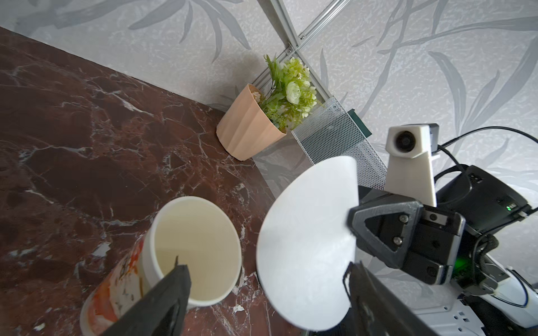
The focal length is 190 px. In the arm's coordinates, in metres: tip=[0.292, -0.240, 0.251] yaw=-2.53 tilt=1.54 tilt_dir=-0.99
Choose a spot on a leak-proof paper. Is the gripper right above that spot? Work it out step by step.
Leak-proof paper: pixel (306, 238)
Spot straight below the gripper: below the image
Error right in the image ≈ 0.035 m
Error up in the image ≈ 0.041 m
Image right, in the arm's axes = (cos(yaw), sin(yaw)) = (cos(-2.53), sin(-2.53)) = (-0.819, -0.574)
Image up, in the arm's axes = (-sin(yaw), cos(yaw)) = (0.574, -0.819)
Move = error right × image right + error up × image up = 0.035 × (-0.819, -0.574) + 0.041 × (0.574, -0.819) = (-0.005, -0.054) m
Target = tip + move = (0.292, -0.240) + (-0.005, -0.054) = (0.287, -0.294) m
Distance to move = √((-0.005)² + (-0.054)²) = 0.054 m
Lined up (within 0.02 m)? 0.054 ≥ 0.02, so no
